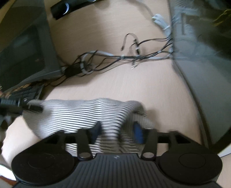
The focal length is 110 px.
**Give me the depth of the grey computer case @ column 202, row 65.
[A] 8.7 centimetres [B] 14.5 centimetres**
B

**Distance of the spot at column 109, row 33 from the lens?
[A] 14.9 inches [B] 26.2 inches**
A

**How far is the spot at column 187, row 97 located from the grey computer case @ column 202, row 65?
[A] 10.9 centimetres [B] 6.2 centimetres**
A

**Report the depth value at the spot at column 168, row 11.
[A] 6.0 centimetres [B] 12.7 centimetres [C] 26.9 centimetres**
C

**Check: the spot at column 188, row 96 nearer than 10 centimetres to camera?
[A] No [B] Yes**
A

